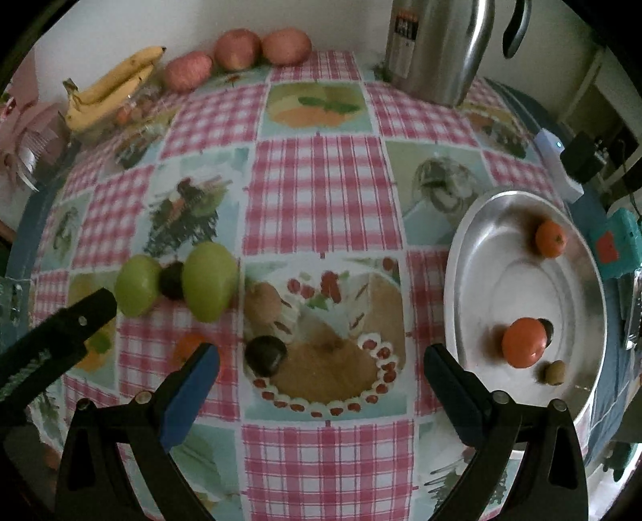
Question: In three-dimensional space, how far apart are the spot at pixel (473, 106) and the spot at pixel (519, 171)?
Answer: Around 5.0 inches

Question: So how far is the spot at pixel (282, 255) from the spot at pixel (355, 335)?
Answer: Around 3.1 inches

Question: What is the direct line distance between the spot at pixel (505, 125) and the spot at pixel (271, 326)?
Answer: Around 15.9 inches

Question: Find the distance between the spot at pixel (492, 131) and the camera.
Answer: Around 8.8 inches

Question: closer to camera: the spot at pixel (505, 125) or the spot at pixel (271, 326)?
Answer: The spot at pixel (271, 326)

